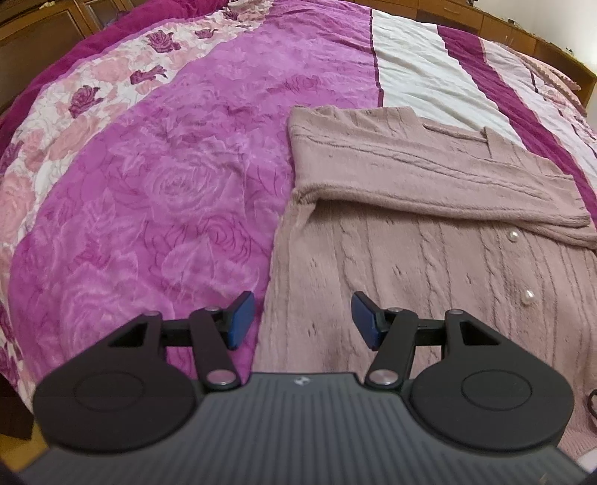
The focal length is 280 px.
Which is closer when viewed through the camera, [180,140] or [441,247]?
[441,247]

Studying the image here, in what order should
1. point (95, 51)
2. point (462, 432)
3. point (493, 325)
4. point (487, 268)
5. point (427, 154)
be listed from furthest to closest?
point (95, 51) → point (427, 154) → point (487, 268) → point (493, 325) → point (462, 432)

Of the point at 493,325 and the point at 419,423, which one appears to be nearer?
the point at 419,423

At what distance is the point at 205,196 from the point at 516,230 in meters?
0.322

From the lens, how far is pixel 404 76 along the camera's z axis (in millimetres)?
509

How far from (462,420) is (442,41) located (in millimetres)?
1162

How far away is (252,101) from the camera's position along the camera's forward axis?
14.79 inches

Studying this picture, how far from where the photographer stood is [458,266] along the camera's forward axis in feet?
0.693

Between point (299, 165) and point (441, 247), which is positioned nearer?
point (441, 247)

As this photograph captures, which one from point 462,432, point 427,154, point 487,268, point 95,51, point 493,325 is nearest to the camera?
point 462,432

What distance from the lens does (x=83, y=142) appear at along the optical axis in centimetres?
30.6

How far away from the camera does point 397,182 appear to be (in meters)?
0.251

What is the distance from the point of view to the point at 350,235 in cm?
22.9

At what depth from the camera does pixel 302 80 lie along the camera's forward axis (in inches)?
16.82

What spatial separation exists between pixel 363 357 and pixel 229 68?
547 millimetres

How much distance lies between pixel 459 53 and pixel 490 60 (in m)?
0.158

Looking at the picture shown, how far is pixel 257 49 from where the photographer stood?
57.6cm

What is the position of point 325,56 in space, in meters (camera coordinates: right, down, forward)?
(0.053, -0.402, 0.556)

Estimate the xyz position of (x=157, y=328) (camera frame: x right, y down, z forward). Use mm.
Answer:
(-48, 33, 79)

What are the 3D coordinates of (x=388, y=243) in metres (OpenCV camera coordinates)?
(0.073, 0.012, 0.225)

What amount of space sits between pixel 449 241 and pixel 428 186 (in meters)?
0.061

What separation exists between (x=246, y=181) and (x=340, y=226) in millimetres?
99

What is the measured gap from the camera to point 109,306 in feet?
0.534
